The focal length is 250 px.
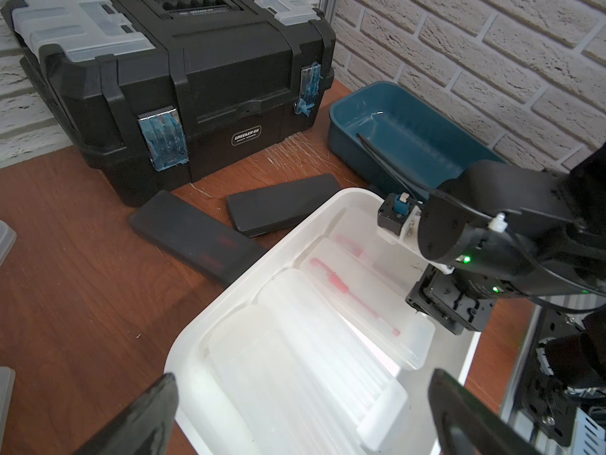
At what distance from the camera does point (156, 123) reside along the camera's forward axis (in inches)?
11.92

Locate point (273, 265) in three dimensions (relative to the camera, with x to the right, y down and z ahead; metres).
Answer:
(-0.037, 0.047, 0.322)

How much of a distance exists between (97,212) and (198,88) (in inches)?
8.89

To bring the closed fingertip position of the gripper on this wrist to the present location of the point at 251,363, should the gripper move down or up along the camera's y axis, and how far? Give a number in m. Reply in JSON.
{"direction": "down", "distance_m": 0.088}

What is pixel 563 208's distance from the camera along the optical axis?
0.150 metres

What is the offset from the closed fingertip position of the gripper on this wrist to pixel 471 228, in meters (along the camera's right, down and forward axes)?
(0.103, -0.052, 0.063)

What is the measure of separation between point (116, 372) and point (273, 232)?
24.6cm

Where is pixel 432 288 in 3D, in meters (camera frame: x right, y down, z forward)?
(0.130, 0.058, 0.253)

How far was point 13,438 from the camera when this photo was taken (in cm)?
23.5

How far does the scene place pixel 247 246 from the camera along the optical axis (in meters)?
0.360

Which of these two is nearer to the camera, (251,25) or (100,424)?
(100,424)

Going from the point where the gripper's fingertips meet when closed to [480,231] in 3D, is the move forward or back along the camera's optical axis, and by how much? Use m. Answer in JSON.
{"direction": "forward", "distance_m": 0.062}

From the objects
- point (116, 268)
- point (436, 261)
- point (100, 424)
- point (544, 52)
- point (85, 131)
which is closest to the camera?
point (436, 261)

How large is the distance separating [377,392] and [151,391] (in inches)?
11.47

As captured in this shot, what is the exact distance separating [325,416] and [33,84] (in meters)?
0.517

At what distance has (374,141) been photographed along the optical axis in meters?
0.577

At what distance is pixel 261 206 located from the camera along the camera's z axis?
403 millimetres

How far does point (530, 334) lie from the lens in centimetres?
39.5

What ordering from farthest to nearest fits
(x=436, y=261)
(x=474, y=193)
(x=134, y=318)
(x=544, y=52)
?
1. (x=544, y=52)
2. (x=134, y=318)
3. (x=436, y=261)
4. (x=474, y=193)

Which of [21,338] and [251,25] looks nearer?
[21,338]

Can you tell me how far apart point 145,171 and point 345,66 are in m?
0.617

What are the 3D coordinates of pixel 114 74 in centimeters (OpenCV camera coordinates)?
(-19.2, -14.5, 26.7)

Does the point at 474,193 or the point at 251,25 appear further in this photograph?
the point at 251,25

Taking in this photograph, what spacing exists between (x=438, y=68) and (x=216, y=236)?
580mm

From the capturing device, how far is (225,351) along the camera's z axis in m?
0.276

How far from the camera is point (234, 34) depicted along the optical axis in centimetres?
34.9

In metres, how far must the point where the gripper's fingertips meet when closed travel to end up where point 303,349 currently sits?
0.226
